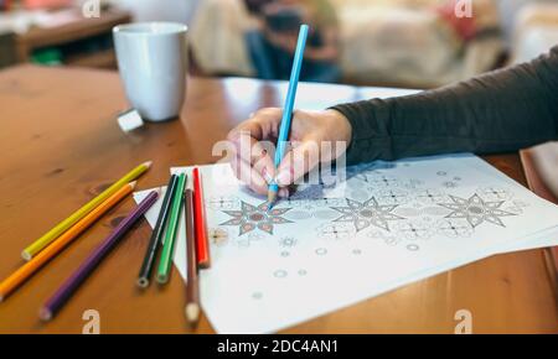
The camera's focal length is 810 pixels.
Compared with the colored pencil at pixel column 288, row 112, is the purple colored pencil at pixel column 94, row 259 farther from the camera?

Nope

how far away is the green colored pencil at pixel column 171, row 232 from the camera in this shot
Use cm. Digits only.

67.4

What's the z-distance of the yellow colored pencil at pixel column 82, row 212 from the camera in cm? Digits only.

71.5

Kindly provide the distance between the purple colored pencil at pixel column 94, row 259 and the brown colored pencil at pixel column 191, row 264. Use cm. Digits only.

7.9

Tell me the distance between the green colored pencil at pixel column 171, row 232 and the colored pencil at pixel column 288, row 112. Use cm. Digits only.

17.3

So how far away from us is the brown colored pencil at pixel column 191, row 264 in this picture in cm? Digits only.

63.8

Camera distance of point column 87, row 302 in cm? Digits only.

60.9

